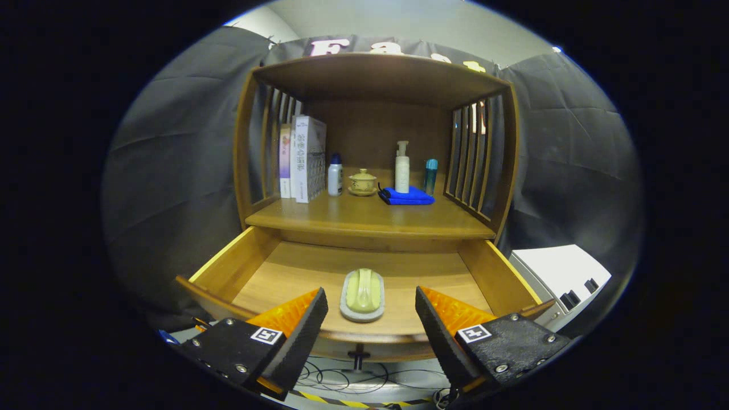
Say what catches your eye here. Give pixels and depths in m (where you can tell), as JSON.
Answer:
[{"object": "grey dish", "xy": [363, 316], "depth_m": 0.249}, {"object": "blue cap", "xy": [336, 159], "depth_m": 0.500}, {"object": "white box", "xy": [561, 279]}, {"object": "drawer knob", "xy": [358, 359]}, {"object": "wooden cabinet", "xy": [376, 80], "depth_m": 0.344}, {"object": "saucer", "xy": [363, 193], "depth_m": 0.541}]

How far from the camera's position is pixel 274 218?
0.35 m

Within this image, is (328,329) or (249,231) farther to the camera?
(249,231)

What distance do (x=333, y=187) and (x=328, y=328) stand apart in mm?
413

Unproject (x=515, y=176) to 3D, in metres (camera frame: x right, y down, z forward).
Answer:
(0.274, -0.077, 0.265)

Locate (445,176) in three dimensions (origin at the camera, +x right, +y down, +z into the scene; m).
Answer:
(0.272, -0.148, 0.624)

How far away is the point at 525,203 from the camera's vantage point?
78.2 centimetres

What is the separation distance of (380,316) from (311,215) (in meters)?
0.27

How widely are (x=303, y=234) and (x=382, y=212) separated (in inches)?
8.49

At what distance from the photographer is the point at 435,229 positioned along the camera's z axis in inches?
13.39

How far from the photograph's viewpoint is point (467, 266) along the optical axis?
382mm

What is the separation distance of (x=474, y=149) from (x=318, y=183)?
18.22 inches

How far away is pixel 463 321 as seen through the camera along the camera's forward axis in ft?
0.26

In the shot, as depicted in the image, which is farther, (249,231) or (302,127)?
(302,127)

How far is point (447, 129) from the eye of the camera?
21.93 inches

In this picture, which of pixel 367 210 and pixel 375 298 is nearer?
pixel 375 298

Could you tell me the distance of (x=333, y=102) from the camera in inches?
20.99

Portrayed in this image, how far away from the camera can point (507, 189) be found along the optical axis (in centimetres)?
28.4
